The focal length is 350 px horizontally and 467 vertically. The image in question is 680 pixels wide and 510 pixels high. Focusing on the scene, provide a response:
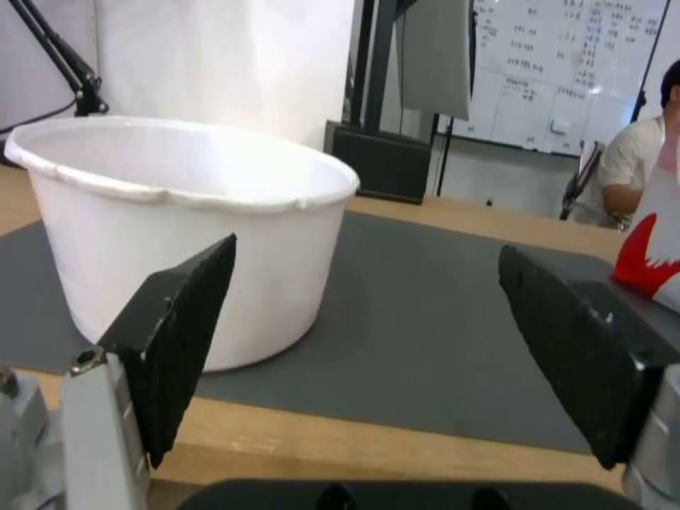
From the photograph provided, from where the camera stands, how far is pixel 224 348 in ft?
0.742

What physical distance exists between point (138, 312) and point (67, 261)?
168 mm

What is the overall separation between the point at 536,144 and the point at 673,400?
3.280 m

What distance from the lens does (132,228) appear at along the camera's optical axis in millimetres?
180

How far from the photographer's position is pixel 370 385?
9.90 inches

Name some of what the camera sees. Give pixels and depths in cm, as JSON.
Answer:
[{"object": "bowl", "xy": [184, 227], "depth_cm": 18.1}]

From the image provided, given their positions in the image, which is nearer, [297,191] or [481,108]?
[297,191]

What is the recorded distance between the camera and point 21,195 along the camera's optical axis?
0.412 meters

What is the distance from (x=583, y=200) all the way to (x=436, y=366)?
2.309 m

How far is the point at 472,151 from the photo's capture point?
116.41 inches

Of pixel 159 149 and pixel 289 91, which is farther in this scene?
pixel 289 91

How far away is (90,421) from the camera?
64 millimetres

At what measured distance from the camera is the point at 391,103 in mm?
2746

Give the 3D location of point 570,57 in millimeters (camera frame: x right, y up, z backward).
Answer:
(1816, 1176, -2669)

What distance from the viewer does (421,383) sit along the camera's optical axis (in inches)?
10.30

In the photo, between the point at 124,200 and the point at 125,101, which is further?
the point at 125,101

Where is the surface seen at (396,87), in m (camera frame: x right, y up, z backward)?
(0.453, 1.002, -2.711)

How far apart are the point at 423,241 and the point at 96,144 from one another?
0.409 m
